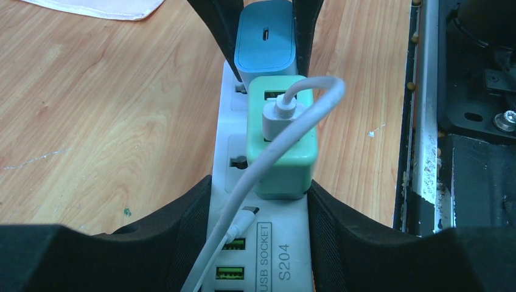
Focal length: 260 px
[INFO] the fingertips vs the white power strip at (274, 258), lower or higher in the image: Higher.
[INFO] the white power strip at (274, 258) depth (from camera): 0.114 m.
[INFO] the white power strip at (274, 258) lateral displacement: 0.007 m right.
